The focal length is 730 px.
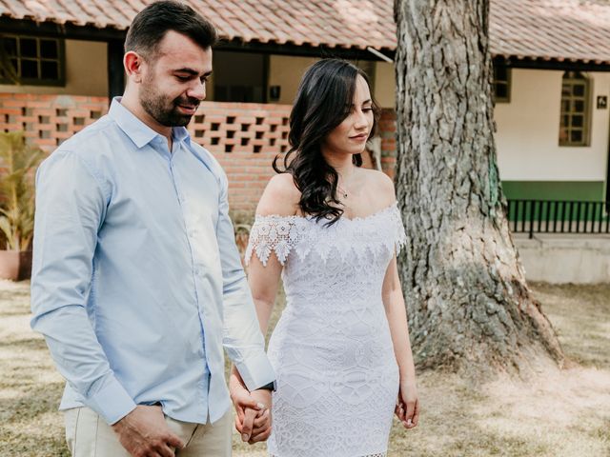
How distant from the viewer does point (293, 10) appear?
11.4 metres

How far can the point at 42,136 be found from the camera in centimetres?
979

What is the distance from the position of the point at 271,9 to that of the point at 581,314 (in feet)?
20.7

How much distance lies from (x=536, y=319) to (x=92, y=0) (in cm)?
721

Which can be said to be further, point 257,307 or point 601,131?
point 601,131

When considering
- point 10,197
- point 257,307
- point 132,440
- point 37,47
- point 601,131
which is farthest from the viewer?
point 601,131

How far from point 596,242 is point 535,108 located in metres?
3.79

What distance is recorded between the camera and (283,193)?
2.48 metres

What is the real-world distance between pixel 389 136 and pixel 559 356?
585 cm

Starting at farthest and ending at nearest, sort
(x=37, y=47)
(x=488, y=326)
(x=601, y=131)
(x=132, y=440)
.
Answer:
1. (x=601, y=131)
2. (x=37, y=47)
3. (x=488, y=326)
4. (x=132, y=440)

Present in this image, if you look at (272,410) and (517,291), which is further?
(517,291)

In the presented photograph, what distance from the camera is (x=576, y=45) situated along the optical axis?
1248cm

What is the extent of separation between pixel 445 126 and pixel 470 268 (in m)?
1.06

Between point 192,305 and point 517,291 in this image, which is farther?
point 517,291

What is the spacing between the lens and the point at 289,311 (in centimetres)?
255

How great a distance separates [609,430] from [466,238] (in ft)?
5.24

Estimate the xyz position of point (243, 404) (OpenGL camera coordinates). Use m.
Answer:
(-0.18, -0.53, -2.20)

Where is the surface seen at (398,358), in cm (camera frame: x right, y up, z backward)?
(35, -48, -270)

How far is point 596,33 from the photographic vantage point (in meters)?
13.4

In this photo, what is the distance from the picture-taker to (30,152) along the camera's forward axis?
9.30m

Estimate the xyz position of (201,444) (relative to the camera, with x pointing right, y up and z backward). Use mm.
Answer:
(-289, -604, -2051)

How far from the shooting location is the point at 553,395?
5.22m

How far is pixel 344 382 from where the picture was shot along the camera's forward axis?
2484 mm
